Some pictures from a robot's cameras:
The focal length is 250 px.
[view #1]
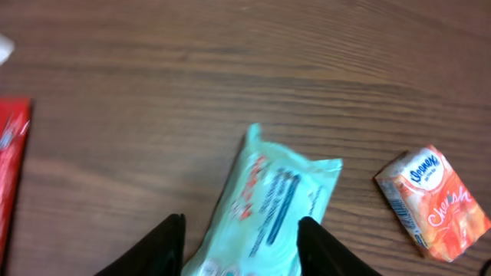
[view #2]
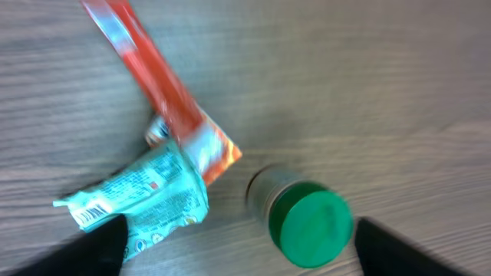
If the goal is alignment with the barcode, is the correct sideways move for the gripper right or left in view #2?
Left
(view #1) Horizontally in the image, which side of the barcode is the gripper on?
Left
